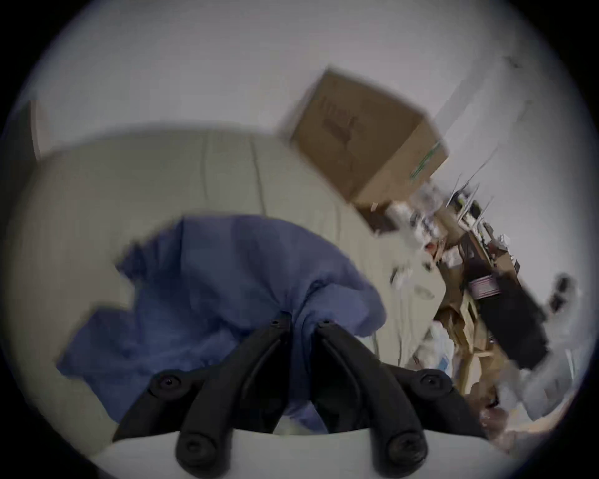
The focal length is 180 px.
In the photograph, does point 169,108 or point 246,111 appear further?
point 246,111

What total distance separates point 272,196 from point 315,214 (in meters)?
0.134

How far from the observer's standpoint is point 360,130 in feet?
1.917

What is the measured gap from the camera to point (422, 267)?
0.679 metres

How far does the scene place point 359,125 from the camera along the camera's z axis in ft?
1.908

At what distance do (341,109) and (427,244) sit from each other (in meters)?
0.813

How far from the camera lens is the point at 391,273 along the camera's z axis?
0.539 m

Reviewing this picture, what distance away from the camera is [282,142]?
69.2cm

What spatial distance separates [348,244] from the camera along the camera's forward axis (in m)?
0.505

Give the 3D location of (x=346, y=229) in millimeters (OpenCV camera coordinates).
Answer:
(146, -34, 542)

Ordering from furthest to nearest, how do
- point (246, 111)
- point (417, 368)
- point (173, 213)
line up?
point (246, 111)
point (417, 368)
point (173, 213)

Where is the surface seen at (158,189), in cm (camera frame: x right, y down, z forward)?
(-32.4, -11.7, 31.0)

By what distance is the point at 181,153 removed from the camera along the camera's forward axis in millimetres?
399

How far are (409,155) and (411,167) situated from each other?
104 millimetres

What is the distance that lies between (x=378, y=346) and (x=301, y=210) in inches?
16.20

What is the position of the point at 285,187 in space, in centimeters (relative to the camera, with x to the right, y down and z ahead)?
(-4.3, -15.8, 51.6)

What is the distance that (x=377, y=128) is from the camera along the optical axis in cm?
52.6

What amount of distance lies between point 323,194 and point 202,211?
1.308ft

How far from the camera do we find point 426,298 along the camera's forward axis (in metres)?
0.568

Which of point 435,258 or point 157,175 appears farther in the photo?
point 435,258

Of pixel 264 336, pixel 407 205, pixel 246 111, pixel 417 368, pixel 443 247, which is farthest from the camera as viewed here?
pixel 443 247

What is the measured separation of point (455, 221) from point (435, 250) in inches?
19.81

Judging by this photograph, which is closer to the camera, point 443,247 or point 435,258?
point 435,258
